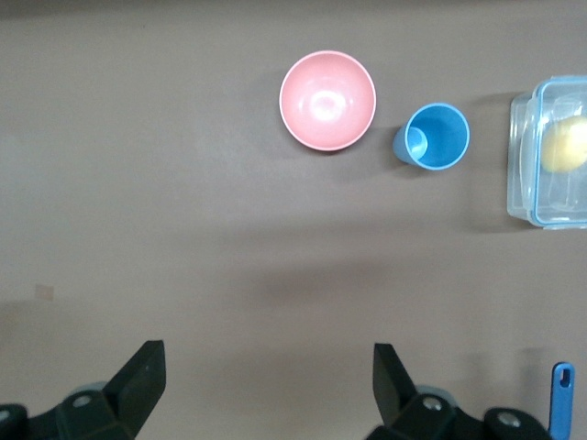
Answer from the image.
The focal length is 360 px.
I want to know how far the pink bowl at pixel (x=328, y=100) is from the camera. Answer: It's about 21.1 in away.
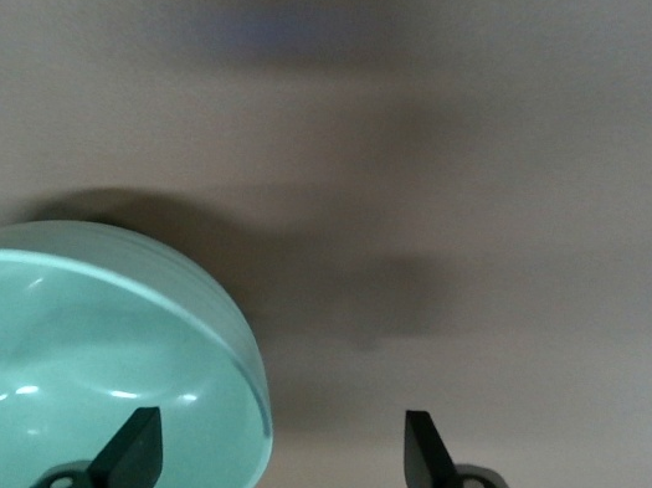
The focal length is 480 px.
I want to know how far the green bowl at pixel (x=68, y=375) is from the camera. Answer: It's about 7.9 in away.
